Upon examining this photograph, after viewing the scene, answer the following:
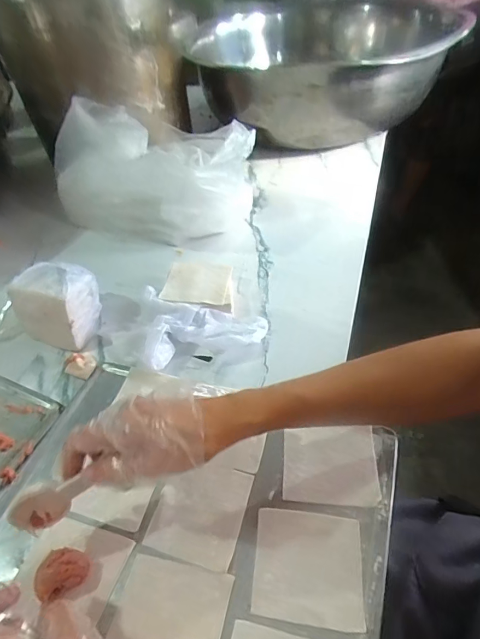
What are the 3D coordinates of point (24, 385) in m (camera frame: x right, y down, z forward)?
(-0.246, 0.076, 0.477)

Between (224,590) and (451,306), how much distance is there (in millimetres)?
1627

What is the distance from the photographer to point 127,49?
608 millimetres

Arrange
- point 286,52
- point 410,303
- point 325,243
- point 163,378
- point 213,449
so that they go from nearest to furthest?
point 213,449 < point 163,378 < point 325,243 < point 286,52 < point 410,303

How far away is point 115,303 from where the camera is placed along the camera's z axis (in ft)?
1.862

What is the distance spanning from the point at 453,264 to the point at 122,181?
1470mm

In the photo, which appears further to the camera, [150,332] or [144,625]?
[150,332]

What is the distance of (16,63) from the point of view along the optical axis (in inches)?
23.96

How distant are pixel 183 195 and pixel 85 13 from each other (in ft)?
0.990

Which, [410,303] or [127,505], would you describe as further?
[410,303]

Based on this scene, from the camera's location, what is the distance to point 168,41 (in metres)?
0.615

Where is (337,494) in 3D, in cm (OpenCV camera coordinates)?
(8.4, 15.2, 36.2)

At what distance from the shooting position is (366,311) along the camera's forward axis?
5.189ft

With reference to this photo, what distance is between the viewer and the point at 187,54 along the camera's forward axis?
0.747 metres

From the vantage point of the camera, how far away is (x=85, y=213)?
659 mm

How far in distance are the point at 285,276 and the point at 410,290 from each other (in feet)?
3.885

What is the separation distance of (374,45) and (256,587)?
135.3 cm

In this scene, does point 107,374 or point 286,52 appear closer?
point 107,374

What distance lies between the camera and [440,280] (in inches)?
64.42

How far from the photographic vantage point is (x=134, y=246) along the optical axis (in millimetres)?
641

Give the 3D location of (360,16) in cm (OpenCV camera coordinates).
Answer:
(28.9, -72.8, 100.2)

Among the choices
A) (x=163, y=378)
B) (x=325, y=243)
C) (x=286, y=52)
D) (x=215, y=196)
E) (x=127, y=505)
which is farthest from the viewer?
(x=286, y=52)

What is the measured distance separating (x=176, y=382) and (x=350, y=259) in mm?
310
